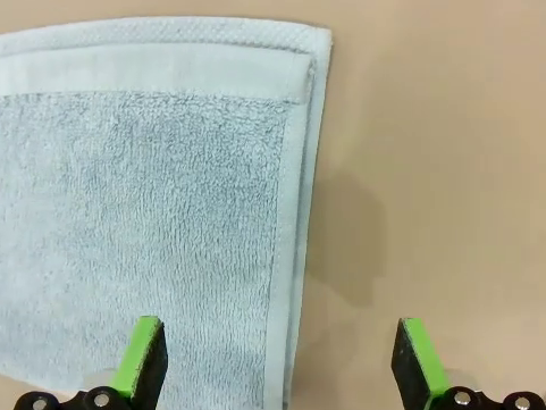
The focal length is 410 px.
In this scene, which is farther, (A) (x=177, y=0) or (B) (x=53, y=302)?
(B) (x=53, y=302)

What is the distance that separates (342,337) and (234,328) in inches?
1.85

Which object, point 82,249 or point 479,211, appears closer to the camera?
point 479,211

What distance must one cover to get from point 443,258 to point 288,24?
111mm

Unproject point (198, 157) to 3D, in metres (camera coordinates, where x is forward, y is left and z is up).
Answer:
(0.160, 0.030, 0.019)

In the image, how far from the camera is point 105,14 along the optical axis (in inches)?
5.98

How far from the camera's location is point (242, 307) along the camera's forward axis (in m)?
0.17

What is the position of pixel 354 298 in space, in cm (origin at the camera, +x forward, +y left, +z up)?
(16.5, -3.4, -3.9)

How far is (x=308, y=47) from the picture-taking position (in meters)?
0.15

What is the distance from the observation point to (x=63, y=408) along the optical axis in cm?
8.7

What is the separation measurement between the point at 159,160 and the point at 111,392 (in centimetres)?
9.6

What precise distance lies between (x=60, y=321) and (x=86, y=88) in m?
0.12

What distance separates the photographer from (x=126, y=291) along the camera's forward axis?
6.96 inches

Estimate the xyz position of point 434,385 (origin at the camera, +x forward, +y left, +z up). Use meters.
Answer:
(0.088, -0.039, -0.044)

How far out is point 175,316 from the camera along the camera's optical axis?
0.18 meters

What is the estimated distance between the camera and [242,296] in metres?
0.17

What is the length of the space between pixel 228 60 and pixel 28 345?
0.19 metres

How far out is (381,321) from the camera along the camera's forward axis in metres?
0.17

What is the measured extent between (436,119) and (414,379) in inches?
3.78

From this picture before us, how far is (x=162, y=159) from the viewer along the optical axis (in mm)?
162

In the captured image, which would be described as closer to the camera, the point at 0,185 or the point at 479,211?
the point at 479,211
